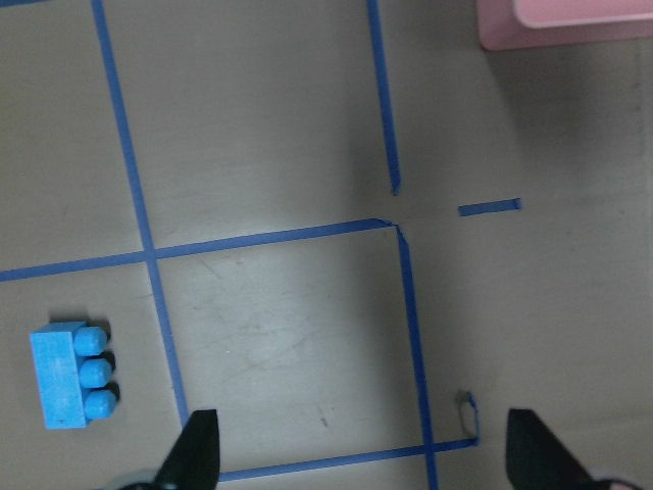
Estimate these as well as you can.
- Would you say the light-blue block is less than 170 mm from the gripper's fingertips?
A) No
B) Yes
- A)
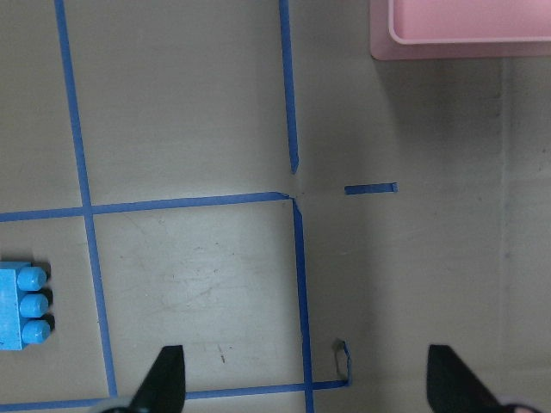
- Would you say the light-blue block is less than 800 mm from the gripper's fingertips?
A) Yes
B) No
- A)
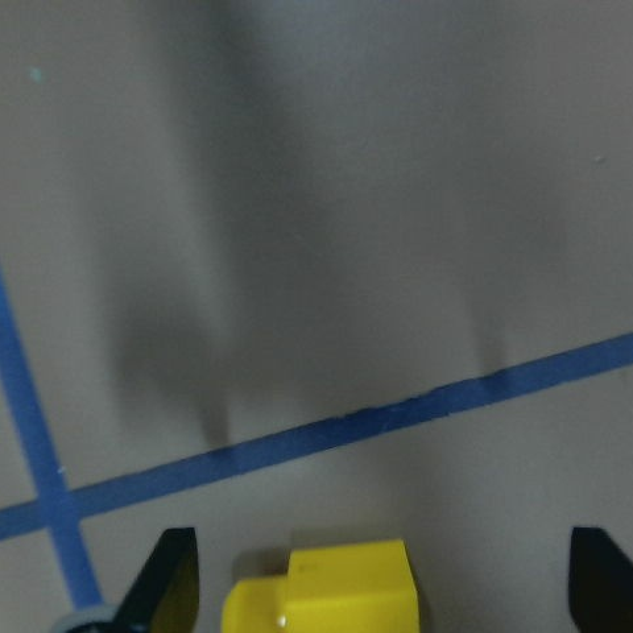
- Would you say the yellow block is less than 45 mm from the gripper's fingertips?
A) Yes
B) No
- A)
